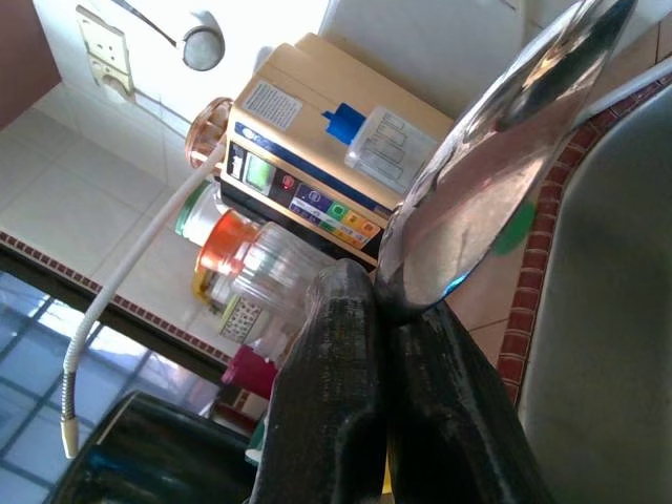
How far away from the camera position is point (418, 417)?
0.197 feet

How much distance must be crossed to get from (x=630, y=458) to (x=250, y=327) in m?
0.38

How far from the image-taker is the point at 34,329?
948 mm

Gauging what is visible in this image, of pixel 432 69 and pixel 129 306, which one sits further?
pixel 129 306

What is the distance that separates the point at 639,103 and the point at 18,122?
46.22 inches

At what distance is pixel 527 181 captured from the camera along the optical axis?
0.186 feet

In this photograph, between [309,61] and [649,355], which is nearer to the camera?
[649,355]

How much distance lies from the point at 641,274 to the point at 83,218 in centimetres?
100.8

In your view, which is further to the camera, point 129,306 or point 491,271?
point 129,306

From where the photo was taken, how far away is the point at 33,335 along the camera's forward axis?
0.94 metres

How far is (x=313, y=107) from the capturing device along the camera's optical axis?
41.7 cm

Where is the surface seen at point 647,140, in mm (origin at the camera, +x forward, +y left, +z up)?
(334, -248, 85)

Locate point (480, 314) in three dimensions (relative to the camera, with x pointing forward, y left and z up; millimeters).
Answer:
(368, -127, -59)

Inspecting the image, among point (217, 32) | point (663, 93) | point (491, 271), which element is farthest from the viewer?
point (217, 32)

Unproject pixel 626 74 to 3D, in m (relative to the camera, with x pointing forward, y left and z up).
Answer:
(0.355, -0.246, 0.146)

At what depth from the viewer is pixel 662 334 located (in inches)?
13.20

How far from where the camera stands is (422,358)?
0.06 m

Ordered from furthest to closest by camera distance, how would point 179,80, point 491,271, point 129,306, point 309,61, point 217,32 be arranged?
point 129,306
point 179,80
point 217,32
point 309,61
point 491,271

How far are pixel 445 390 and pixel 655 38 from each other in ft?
1.38

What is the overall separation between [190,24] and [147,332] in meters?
0.64

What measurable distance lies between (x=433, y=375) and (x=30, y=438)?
3.690 ft

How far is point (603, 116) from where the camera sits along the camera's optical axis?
0.36 m

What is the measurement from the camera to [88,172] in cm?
97.1
